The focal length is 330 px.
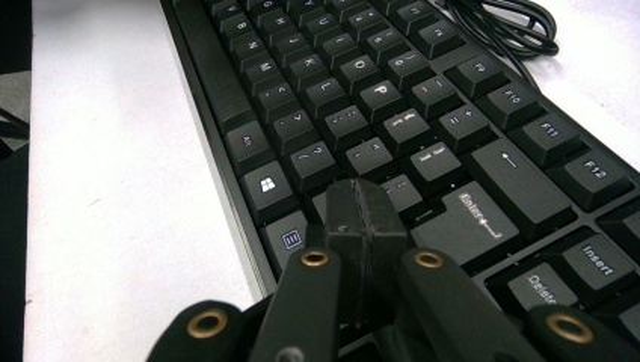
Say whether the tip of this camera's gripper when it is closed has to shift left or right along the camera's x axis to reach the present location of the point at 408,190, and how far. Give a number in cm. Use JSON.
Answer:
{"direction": "right", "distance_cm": 2.2}

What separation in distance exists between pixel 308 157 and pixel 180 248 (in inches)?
2.59

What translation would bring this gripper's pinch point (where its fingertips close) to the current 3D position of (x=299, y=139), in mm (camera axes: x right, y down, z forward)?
(-17, -23, 20)

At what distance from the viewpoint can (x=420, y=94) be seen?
133mm

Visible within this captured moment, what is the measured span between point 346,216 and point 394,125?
61 millimetres

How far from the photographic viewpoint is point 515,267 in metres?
0.10

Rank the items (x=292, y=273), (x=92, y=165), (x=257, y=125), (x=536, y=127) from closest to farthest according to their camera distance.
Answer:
(x=292, y=273) → (x=536, y=127) → (x=257, y=125) → (x=92, y=165)

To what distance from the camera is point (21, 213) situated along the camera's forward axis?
191 mm

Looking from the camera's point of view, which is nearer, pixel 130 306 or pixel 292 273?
pixel 292 273

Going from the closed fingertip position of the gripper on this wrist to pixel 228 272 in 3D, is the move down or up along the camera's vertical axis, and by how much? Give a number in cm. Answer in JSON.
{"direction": "down", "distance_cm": 2.9}

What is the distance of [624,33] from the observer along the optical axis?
0.542 feet

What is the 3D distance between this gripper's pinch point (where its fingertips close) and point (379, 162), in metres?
0.02

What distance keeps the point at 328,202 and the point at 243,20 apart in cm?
13.9

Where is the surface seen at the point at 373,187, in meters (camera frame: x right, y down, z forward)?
(0.014, 0.002, 0.088)

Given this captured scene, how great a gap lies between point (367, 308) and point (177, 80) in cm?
17.1

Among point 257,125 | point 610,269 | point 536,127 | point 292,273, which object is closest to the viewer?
point 292,273

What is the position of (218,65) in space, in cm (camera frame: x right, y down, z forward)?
(-5.1, -5.7, 16.3)

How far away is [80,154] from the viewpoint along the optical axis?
170 mm

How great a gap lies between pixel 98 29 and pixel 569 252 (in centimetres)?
29.2

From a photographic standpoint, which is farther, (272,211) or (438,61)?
(438,61)

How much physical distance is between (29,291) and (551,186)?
20.2 cm

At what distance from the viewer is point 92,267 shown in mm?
136

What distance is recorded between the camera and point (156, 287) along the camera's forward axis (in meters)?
0.13

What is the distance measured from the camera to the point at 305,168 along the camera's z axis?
0.12 meters

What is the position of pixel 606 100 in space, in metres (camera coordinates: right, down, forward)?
(0.128, -0.036, 0.146)

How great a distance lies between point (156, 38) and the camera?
214 mm

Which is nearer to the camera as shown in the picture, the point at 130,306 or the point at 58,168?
the point at 130,306
